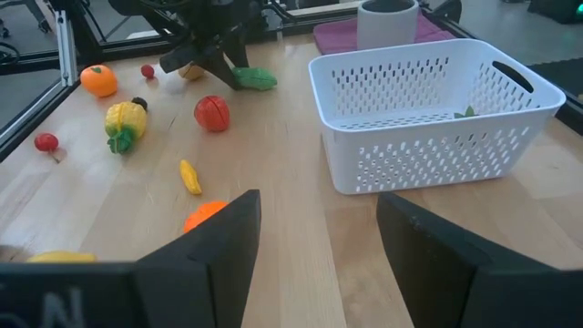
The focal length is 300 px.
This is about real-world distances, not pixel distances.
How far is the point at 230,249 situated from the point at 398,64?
1.132ft

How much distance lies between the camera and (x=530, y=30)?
8.328ft

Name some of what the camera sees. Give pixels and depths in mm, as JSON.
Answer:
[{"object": "cucumber", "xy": [252, 77], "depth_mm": 467}]

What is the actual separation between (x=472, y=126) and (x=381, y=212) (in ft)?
0.584

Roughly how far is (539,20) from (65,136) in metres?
3.645

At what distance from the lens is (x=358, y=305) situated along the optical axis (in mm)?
218

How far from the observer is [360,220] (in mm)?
273

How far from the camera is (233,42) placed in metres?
0.454

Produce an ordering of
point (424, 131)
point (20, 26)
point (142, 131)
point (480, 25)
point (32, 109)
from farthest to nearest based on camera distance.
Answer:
point (20, 26), point (480, 25), point (32, 109), point (142, 131), point (424, 131)

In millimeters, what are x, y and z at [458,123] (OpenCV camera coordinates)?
(132, -31, 231)

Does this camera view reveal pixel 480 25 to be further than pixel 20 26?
No

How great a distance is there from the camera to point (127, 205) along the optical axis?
317 mm

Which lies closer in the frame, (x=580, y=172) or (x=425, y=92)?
(x=580, y=172)

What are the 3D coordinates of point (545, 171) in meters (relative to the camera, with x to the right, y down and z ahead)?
(0.252, 0.009, 0.289)

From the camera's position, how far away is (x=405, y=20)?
0.476 metres

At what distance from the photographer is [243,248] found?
0.085 metres

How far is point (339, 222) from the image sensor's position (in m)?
0.274

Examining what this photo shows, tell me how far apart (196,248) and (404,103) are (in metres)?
0.370
